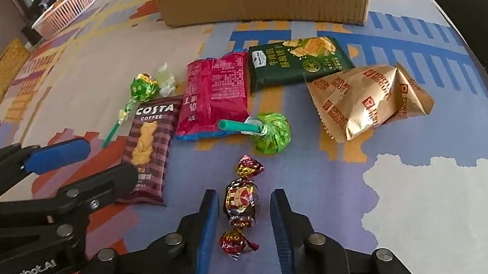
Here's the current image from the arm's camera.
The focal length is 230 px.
the pink pack at (215, 96) width across - 1.9 inches.
the pink pack at (215, 96) vs the tan foil pack at (353, 101) nearer camera - The tan foil pack.
